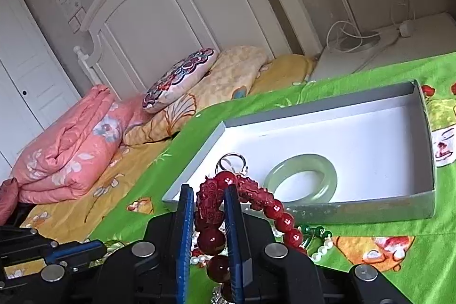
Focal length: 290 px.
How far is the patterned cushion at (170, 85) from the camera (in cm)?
117.3
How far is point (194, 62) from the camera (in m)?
1.098
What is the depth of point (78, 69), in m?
2.086
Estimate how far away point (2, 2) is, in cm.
180.5
